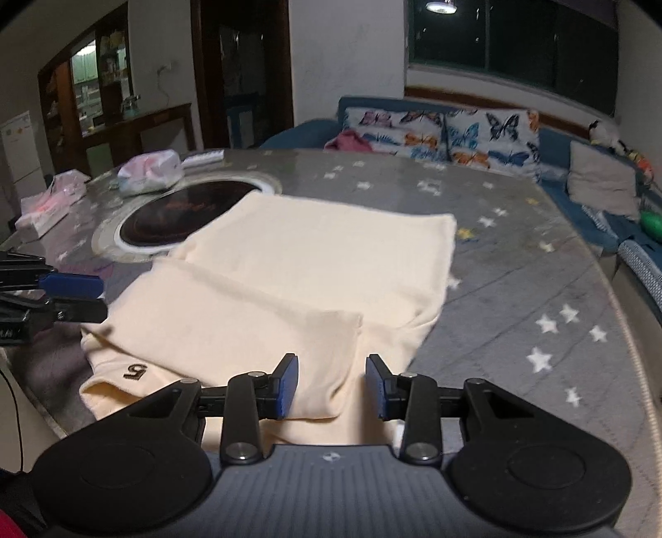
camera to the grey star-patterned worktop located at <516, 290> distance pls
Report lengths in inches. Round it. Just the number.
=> 10
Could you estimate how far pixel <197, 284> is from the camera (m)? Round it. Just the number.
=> 0.24
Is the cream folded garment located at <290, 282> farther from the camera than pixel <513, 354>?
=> Yes.
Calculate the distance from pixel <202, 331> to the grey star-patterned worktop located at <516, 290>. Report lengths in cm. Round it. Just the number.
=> 28
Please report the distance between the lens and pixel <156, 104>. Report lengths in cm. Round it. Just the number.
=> 207
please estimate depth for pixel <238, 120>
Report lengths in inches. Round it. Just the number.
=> 114
